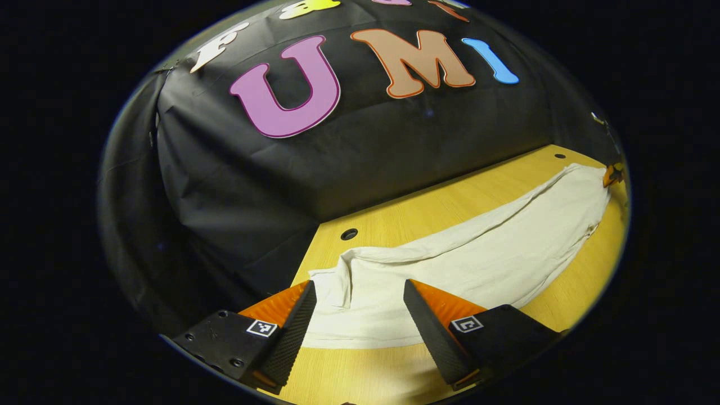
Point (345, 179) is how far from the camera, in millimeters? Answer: It's about 497 mm away.
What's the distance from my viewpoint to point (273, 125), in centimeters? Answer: Roughly 38.7 cm.
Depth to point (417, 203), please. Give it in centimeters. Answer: Close to 49.8 cm.
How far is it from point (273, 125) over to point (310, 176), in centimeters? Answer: The distance is about 19.4 cm.
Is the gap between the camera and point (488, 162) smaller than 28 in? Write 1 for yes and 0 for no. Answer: 1
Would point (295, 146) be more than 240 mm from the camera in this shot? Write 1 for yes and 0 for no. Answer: 1
